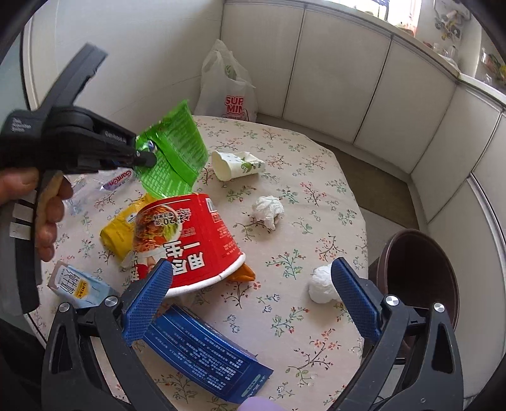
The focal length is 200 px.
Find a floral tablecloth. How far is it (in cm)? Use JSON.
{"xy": [284, 196], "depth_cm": 34.1}
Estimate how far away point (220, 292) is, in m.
0.225
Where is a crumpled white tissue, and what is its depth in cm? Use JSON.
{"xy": [321, 284], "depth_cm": 21.8}
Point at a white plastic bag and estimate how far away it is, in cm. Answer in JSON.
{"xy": [228, 85], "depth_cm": 72.8}
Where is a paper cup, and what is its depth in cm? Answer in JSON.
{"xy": [237, 164], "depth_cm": 32.7}
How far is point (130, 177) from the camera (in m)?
0.332
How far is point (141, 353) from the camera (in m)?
0.154
